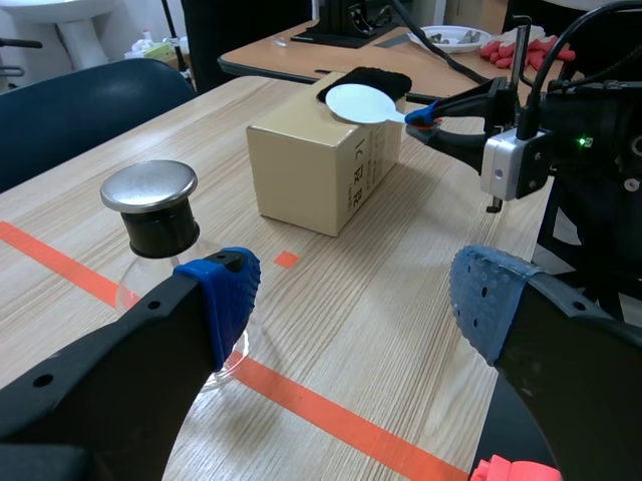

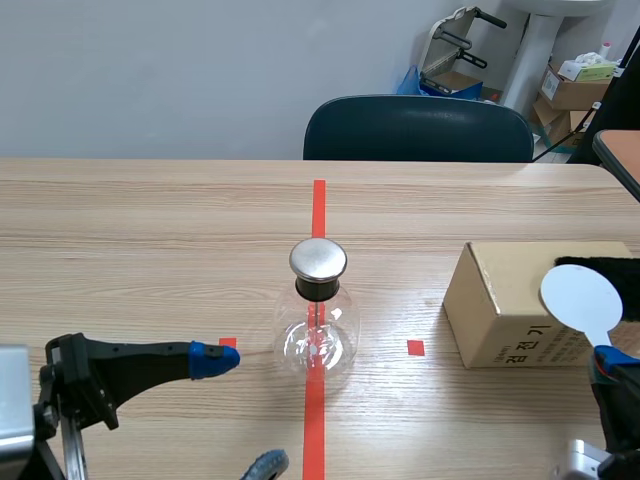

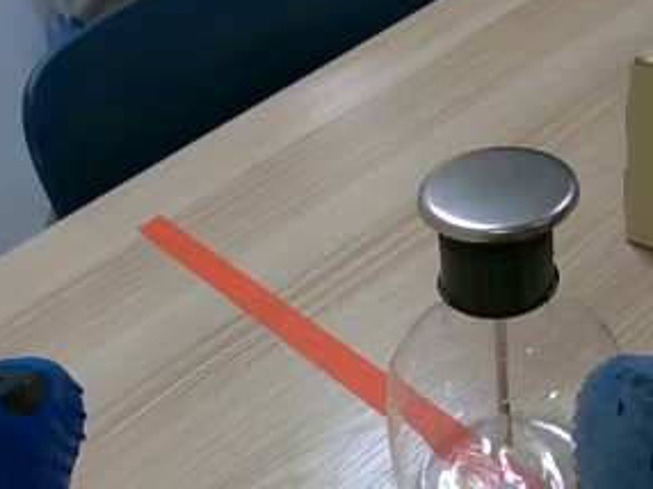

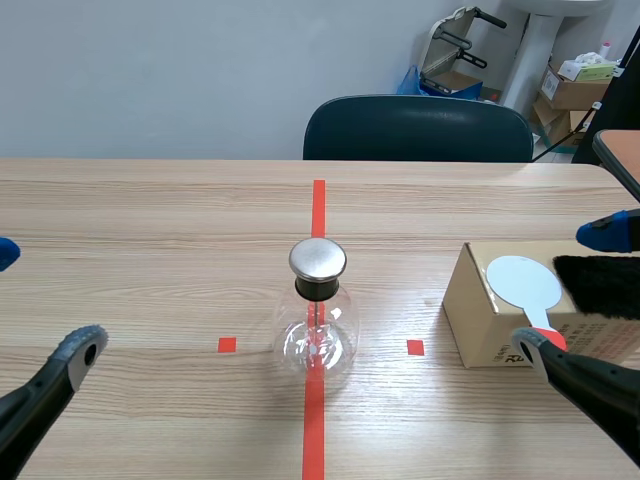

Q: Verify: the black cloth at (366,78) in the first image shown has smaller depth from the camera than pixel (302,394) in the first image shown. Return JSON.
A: {"estimate": false}
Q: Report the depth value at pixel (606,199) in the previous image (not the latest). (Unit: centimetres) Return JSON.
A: {"estimate_cm": 53}
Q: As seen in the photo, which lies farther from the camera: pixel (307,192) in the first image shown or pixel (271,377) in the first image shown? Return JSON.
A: {"estimate": "pixel (307,192) in the first image shown"}
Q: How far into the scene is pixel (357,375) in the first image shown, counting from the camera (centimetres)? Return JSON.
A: {"estimate_cm": 29}
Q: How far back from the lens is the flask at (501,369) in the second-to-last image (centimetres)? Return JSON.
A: {"estimate_cm": 31}
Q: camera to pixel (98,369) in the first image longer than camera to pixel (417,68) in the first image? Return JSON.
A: {"estimate": false}
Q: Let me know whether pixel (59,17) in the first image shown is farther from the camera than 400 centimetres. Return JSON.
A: {"estimate": false}
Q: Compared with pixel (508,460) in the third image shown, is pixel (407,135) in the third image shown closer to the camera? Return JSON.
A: {"estimate": false}
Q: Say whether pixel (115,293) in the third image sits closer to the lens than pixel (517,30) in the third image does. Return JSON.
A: {"estimate": true}
